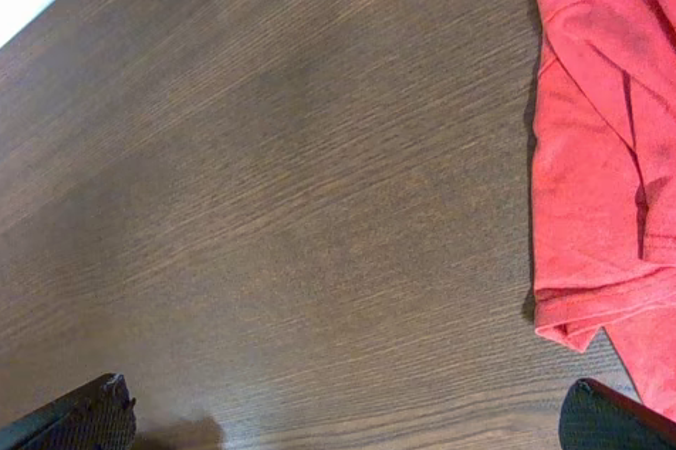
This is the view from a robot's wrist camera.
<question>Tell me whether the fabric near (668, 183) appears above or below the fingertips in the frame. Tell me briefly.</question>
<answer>The fabric near (668, 183) appears above the fingertips in the frame.</answer>
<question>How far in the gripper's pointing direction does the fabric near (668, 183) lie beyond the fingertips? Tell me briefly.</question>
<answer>To be level with the fabric near (668, 183), the gripper must still advance 14.8 centimetres.</answer>
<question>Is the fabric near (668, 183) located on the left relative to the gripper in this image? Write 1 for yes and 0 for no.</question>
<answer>0</answer>
